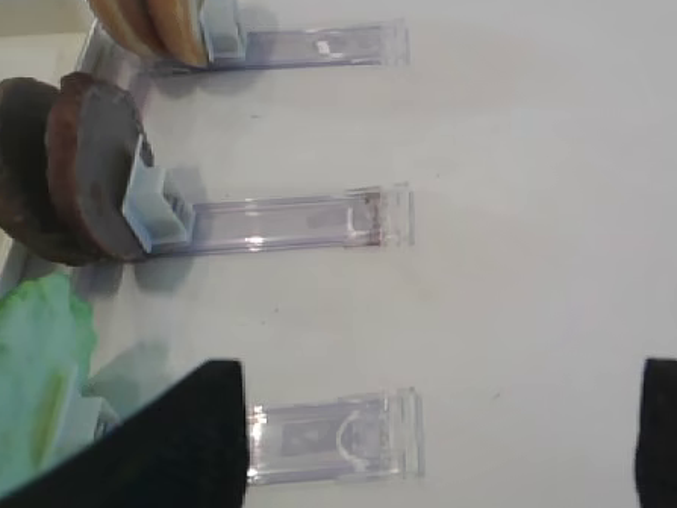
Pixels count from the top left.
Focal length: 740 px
Input: Is the lettuce at 24,384 on the left or right of the gripper as seen in the photo?
Output: Left.
Input: Please report the distance between the lens and the lettuce at 24,384. Answer in cm.
Output: 25cm.
